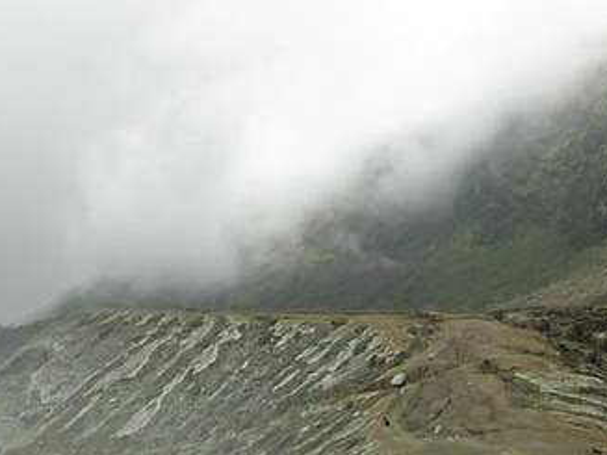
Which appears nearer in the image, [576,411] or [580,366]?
[576,411]

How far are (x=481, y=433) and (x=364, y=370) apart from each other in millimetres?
27130

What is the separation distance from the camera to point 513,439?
45.6 m

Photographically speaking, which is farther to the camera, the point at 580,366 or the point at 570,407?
the point at 580,366

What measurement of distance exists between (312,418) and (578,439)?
27.5m

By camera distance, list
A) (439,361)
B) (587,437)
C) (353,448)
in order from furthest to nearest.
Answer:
1. (439,361)
2. (353,448)
3. (587,437)

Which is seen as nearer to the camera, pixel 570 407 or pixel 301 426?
pixel 570 407

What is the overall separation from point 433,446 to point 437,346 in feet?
84.7

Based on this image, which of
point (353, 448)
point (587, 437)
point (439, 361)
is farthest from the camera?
point (439, 361)

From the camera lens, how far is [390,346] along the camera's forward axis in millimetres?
78172

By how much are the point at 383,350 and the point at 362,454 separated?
86.4 feet

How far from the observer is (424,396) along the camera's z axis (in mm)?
58343

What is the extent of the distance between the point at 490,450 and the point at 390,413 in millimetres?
15112

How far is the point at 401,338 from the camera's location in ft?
259

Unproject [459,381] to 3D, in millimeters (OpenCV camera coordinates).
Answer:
(10464, 10371, 58538)

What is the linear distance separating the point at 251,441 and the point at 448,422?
25.6 m

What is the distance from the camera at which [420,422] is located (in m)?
54.0

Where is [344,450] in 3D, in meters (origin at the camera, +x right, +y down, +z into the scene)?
(2.62, 14.24, 56.07)

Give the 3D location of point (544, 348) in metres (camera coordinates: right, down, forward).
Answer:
(19.29, 9.69, 69.38)

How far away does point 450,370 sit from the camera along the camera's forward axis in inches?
2486

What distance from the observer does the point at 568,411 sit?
51151 mm

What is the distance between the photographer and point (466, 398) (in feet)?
179

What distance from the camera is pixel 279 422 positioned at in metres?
73.3
